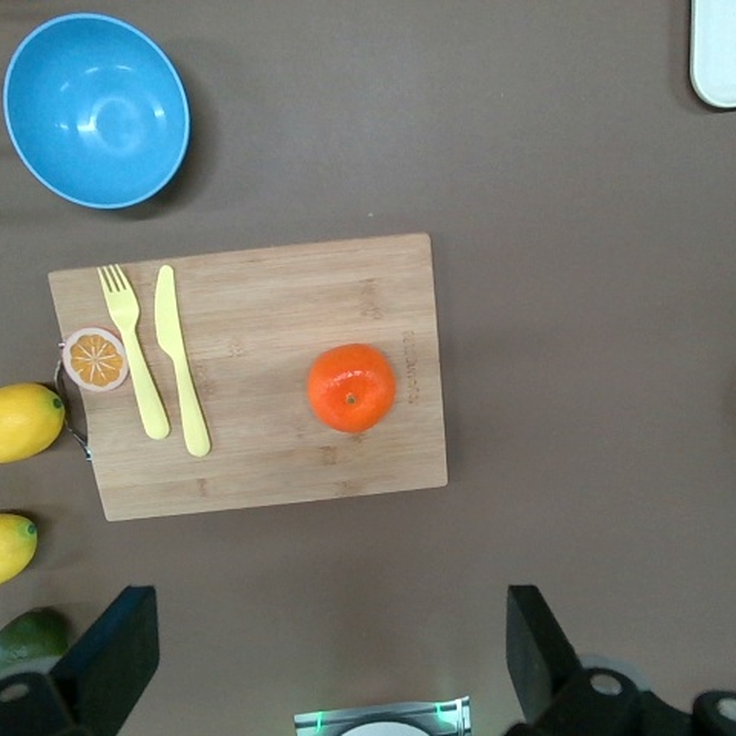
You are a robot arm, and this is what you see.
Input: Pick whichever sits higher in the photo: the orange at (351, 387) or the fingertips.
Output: the orange at (351, 387)
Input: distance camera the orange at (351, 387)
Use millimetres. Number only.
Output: 482
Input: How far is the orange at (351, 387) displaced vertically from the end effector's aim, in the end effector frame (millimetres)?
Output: up by 24
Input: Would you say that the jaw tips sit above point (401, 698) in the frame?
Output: yes
